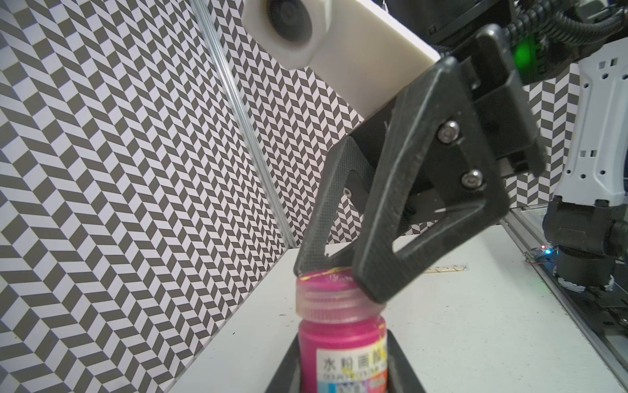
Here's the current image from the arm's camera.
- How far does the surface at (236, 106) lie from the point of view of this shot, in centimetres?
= 69.6
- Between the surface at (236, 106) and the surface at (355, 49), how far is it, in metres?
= 0.716
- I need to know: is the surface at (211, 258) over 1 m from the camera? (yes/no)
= No
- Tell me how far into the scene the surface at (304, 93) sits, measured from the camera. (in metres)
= 0.647
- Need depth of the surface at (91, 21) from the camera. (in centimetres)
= 40.5
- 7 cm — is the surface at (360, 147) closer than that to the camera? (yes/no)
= No
